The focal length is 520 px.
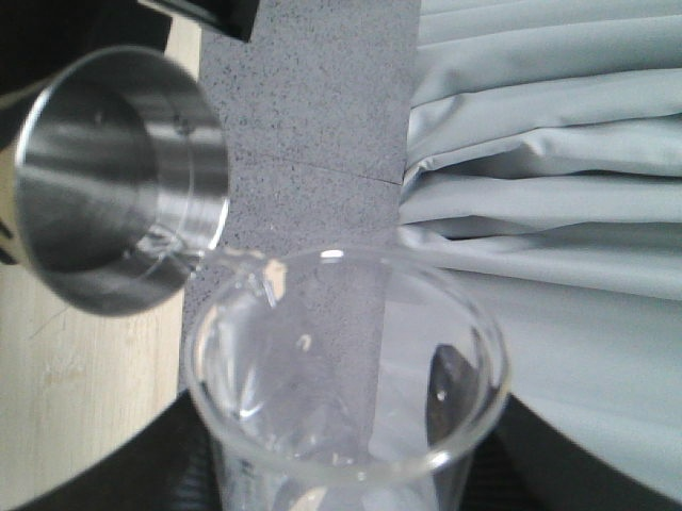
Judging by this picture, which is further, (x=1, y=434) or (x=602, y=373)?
(x=602, y=373)

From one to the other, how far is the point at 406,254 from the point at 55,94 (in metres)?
0.495

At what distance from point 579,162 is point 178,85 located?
44.8 cm

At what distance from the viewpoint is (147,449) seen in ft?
0.247

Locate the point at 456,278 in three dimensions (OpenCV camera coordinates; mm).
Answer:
(124, 38, 579)

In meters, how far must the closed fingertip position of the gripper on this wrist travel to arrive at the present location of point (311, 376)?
0.018

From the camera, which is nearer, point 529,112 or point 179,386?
point 179,386

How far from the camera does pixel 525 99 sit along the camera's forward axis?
50.6 centimetres

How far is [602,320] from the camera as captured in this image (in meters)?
0.520

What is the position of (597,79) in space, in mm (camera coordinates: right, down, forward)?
(232, -152, 484)

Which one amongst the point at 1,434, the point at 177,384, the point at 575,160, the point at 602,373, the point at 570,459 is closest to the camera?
the point at 570,459

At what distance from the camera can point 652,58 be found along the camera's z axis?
460mm

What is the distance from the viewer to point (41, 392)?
0.723 feet

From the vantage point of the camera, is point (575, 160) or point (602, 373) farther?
point (602, 373)

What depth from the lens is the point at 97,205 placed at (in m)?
0.106

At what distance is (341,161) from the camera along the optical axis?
454 millimetres

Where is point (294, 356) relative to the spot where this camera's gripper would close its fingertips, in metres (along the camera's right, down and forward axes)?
(-0.014, -0.003, 0.016)

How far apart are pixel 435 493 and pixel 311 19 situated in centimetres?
36.5

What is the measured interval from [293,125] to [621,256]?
12.41 inches

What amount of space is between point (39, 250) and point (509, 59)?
501mm

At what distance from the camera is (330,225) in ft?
1.480

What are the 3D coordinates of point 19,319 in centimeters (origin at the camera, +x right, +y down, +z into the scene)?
(-12.9, 3.0, 20.9)

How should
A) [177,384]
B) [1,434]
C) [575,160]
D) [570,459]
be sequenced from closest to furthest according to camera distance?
[570,459], [1,434], [177,384], [575,160]

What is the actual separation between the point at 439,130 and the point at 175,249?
483 millimetres

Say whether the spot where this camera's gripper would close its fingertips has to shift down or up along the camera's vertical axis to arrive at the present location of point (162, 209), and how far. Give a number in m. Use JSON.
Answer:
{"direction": "up", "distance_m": 0.039}

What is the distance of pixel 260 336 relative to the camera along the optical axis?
125mm

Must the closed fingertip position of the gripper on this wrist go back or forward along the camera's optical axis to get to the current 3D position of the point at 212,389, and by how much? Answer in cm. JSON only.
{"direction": "back", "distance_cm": 2.3}
